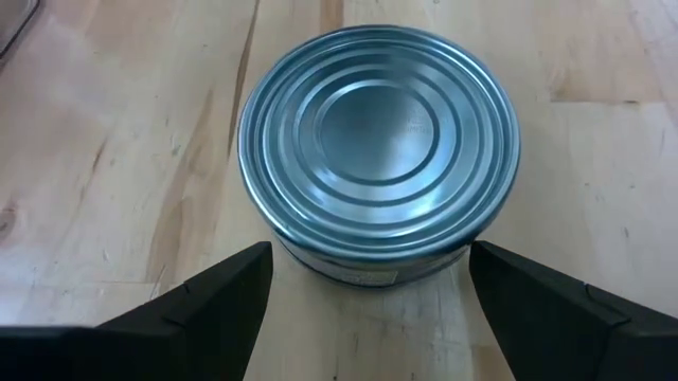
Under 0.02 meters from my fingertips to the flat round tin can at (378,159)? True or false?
false
